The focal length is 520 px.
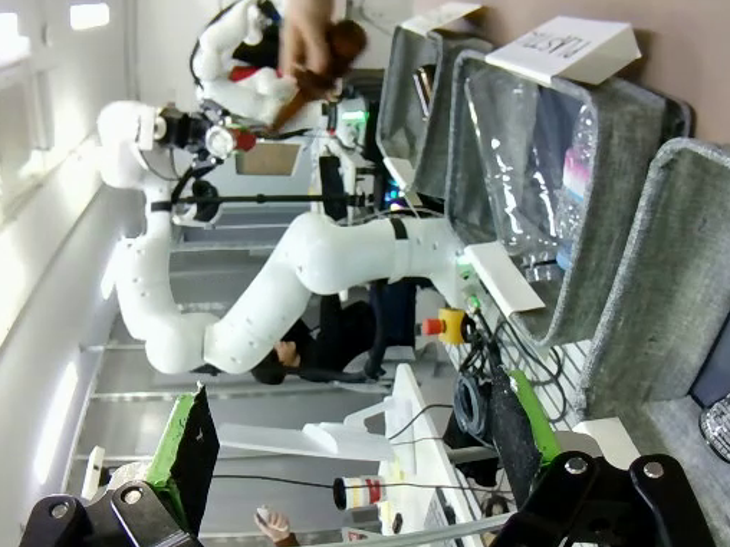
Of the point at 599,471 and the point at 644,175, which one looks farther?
the point at 644,175

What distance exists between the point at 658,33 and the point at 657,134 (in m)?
0.115

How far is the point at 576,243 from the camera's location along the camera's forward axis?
0.343 meters

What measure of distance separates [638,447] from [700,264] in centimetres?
12.6

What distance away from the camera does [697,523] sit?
2.85 inches

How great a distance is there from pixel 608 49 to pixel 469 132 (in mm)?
251

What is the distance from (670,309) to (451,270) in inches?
24.45

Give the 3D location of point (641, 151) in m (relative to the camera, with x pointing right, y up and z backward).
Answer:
(0.192, 0.084, -0.322)

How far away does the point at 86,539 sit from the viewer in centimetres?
8.3

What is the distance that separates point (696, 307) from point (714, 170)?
9.4 cm

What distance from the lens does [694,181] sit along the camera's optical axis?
0.259 m

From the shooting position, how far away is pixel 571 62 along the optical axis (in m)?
0.347

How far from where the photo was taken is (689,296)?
297 millimetres

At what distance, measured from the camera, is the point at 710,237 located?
0.277m

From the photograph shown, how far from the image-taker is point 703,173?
0.838 ft

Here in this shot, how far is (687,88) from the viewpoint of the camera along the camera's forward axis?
33.7 cm

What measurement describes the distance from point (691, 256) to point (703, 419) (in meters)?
0.101

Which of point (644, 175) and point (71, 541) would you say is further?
point (644, 175)

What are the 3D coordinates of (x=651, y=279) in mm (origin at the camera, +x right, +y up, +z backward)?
(177, -3, -290)

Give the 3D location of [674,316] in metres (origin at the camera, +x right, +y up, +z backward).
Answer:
(0.206, -0.028, -0.306)
